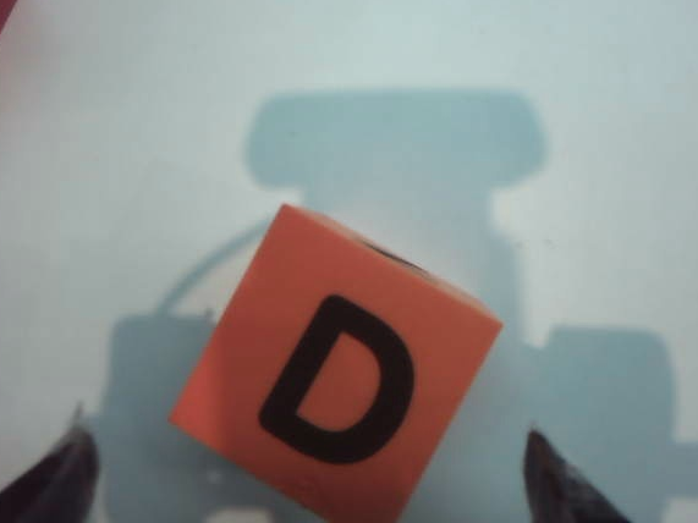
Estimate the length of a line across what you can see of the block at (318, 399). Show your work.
True span ≈ 5.3 cm
Edge pixels: (272, 485), (397, 257)
Span in the image = √((397 − 272)² + (485 − 257)²) = 260 px
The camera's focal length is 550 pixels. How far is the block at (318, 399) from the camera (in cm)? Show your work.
Distance from the camera = focal length × true span / span in the image = 550 × 5.3 / 260 = 11.2 cm
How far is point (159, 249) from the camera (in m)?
0.17
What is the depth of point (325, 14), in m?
0.17
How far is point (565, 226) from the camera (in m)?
0.16
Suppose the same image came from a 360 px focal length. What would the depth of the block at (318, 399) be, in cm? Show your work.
Distance from the camera = focal length × true span / span in the image = 360 × 5.3 / 260 = 7.3 cm
